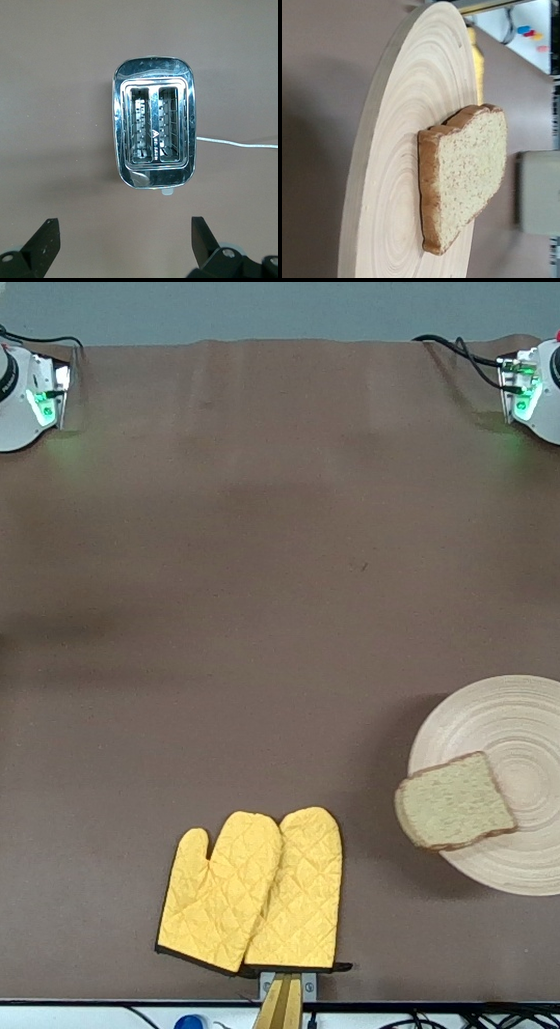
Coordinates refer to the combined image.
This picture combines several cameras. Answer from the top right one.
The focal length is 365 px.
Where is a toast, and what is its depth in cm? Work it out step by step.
Position in the image: (464, 174)
Opposite edges: (462, 108), (462, 230)
Span in pixels = 230 - 108 = 122 px
Physical span: about 11.0 cm
Distance from the camera = focal length * physical span / span in pixels = 365 * 11.0 / 122 = 32.9 cm
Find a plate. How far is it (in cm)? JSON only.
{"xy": [384, 225], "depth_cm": 23.4}
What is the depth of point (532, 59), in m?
1.198
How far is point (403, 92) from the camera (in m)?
0.229
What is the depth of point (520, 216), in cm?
106.0
